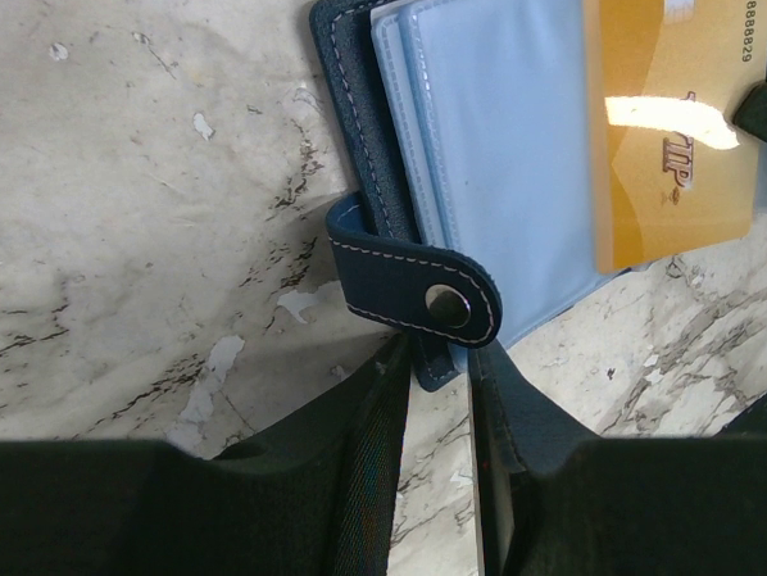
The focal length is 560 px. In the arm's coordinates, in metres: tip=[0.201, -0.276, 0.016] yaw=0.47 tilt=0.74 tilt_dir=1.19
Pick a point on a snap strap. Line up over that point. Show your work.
Snap strap: pixel (411, 281)
Spot straight below the gripper: (438, 344)
Gap right in the picture ≈ -0.020 m
Gap up in the picture ≈ 0.031 m
Picture right, in the arm's axes = (cos(yaw), sin(yaw)) = (cos(0.47), sin(0.47)) = (0.892, 0.453)
Picture up, in the arm's axes = (-sin(yaw), cos(yaw)) = (-0.453, 0.892)
Move = gap right · picture right + gap up · picture up = -0.020 · (0.892, 0.453) + 0.031 · (-0.453, 0.892) = (-0.032, 0.019) m
New position = tip + move = (0.201, -0.276) + (-0.032, 0.019) = (0.169, -0.257) m
Length of the move = √((-0.032)² + 0.019²) = 0.037 m
Lined up to begin with (within 0.02 m)? 0.037 ≥ 0.02, so no
